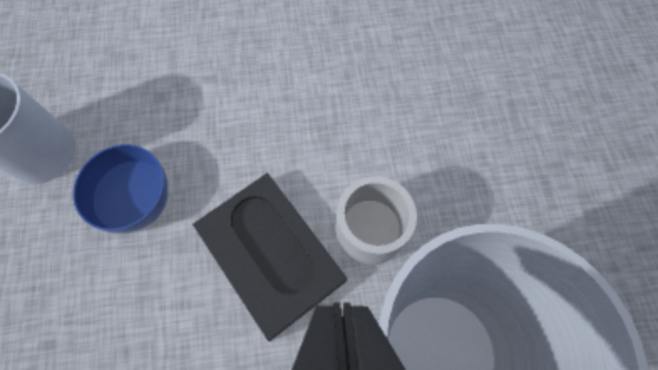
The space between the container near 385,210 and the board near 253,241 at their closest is 9mm.
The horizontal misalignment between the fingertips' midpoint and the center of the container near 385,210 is 61mm.
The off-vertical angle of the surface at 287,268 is 90°.
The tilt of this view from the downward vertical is 19°.
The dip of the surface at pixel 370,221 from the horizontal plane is 0°.
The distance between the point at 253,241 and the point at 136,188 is 82mm.
